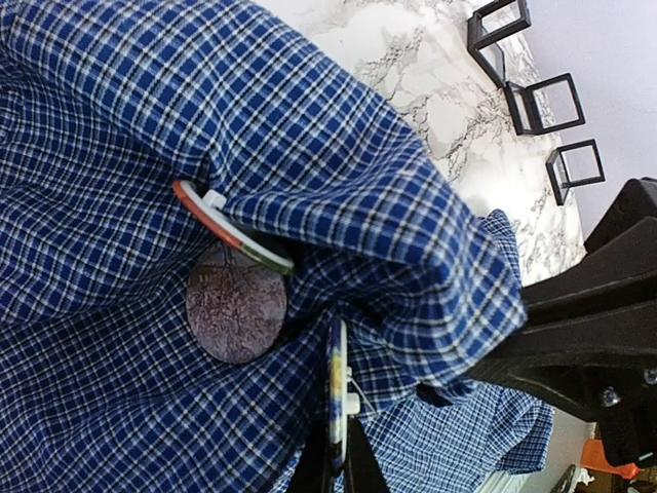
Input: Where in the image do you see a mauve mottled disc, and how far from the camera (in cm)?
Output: (236, 303), 11.3 centimeters
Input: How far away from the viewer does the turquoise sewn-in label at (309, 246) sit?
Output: Can't see any turquoise sewn-in label
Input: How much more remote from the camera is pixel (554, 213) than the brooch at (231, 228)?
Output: 35.3 centimeters
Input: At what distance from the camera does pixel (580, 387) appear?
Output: 9.4 centimeters
